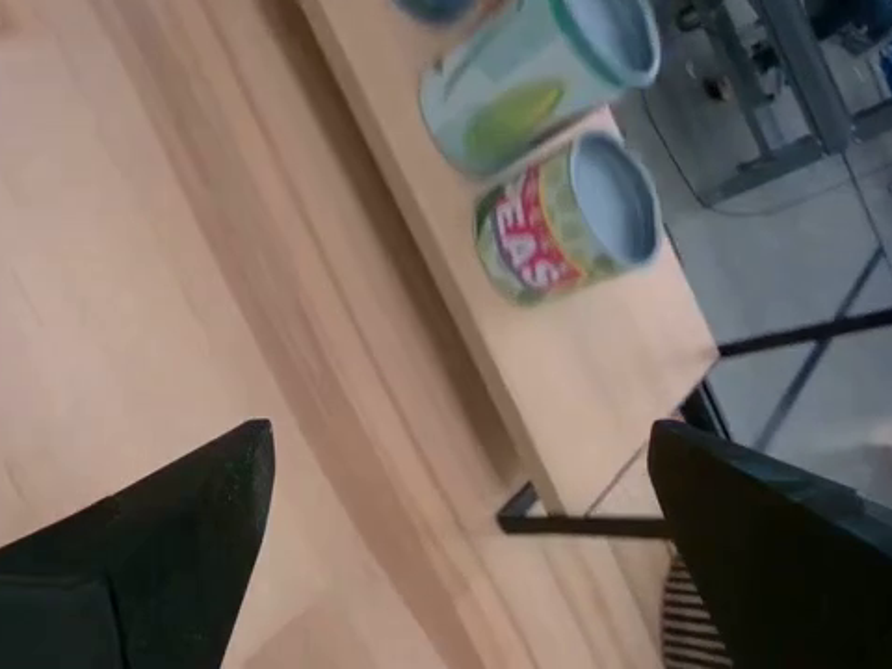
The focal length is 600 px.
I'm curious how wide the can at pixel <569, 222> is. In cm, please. Probably around 5.7cm.
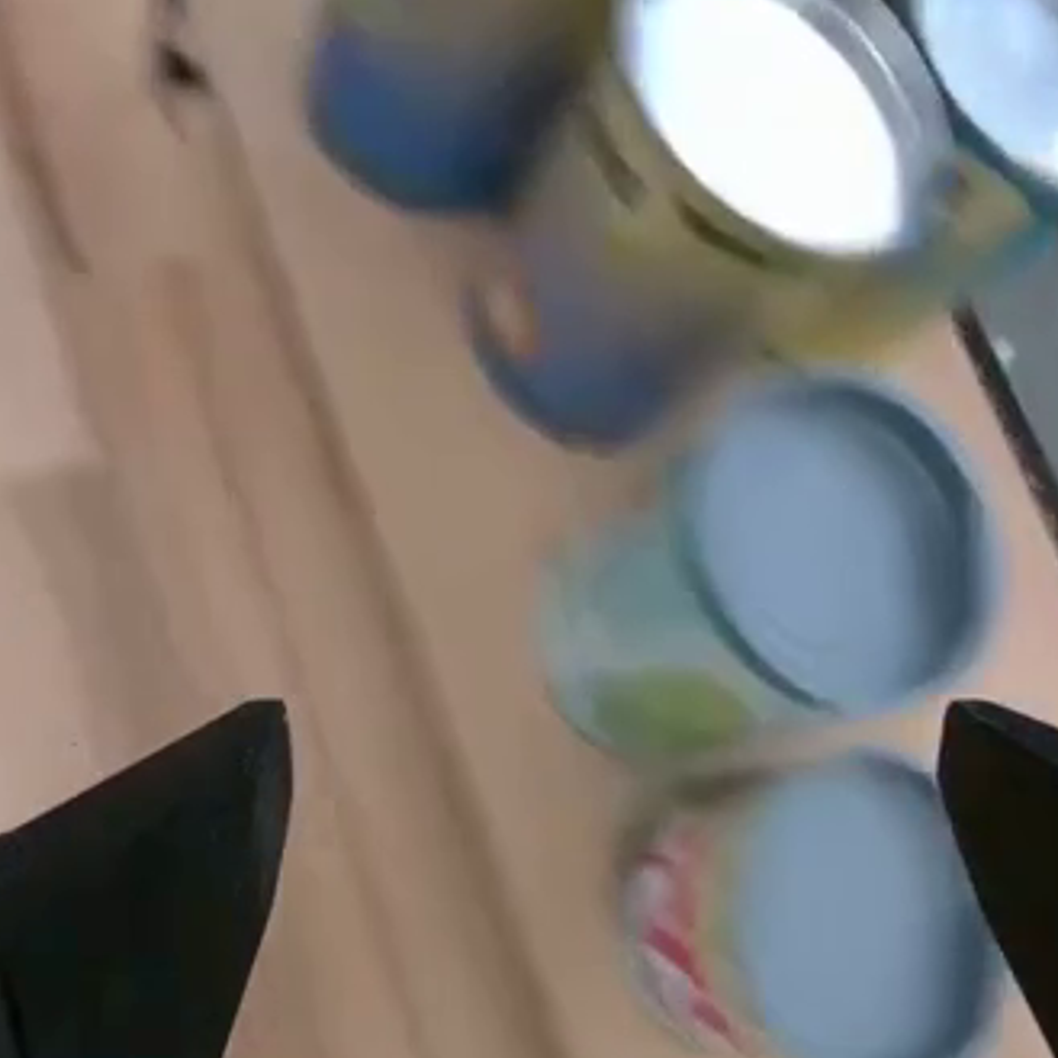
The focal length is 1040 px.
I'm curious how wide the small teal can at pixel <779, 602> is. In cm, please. Probably around 5.5cm.
